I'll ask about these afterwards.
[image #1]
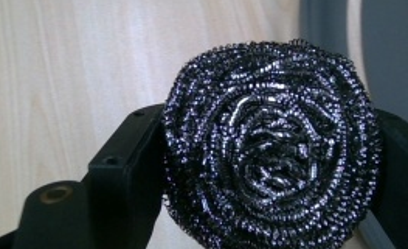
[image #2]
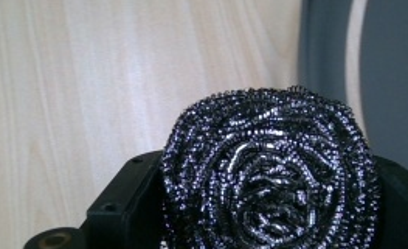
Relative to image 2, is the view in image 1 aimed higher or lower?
Lower.
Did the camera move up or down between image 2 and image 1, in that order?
Down.
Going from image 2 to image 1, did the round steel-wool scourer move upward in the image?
Yes.
